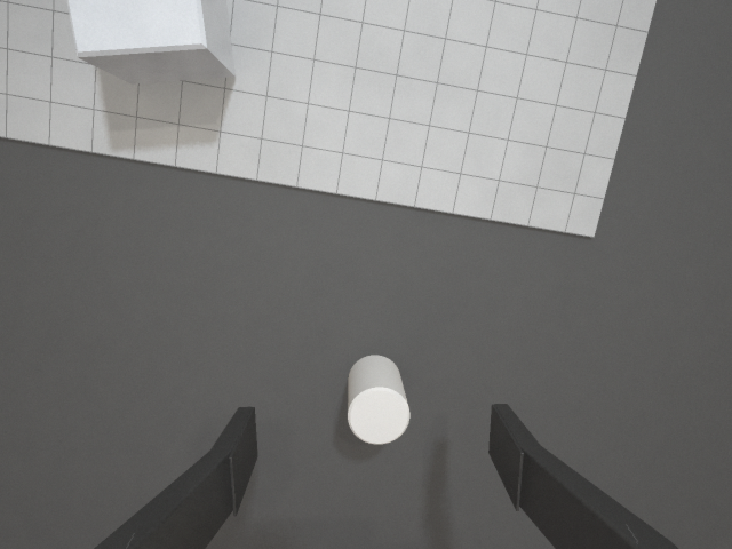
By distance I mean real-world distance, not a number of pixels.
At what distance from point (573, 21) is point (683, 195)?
0.323ft

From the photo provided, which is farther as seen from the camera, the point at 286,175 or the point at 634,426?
the point at 634,426

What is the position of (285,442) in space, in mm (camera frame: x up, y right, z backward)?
(-88, -43, -228)

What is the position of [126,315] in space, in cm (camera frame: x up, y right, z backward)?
(-2.0, -11.8, -21.3)

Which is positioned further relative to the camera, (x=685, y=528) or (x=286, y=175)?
(x=685, y=528)

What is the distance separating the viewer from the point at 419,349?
22.1cm

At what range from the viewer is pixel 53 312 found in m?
0.211

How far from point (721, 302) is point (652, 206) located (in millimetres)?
64

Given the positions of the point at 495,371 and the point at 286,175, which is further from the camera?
the point at 495,371

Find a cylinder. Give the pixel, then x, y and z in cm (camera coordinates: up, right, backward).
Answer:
[376,400], at (-5.4, 0.5, -18.3)

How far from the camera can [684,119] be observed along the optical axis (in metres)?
0.204

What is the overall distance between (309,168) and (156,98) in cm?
7.4

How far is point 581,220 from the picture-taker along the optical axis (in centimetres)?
20.9

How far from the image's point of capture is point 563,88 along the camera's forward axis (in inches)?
7.77

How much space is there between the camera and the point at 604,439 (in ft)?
0.768

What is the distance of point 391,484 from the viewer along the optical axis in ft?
0.771

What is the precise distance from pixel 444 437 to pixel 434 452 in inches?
0.40

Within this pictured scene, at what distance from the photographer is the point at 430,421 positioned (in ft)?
0.750
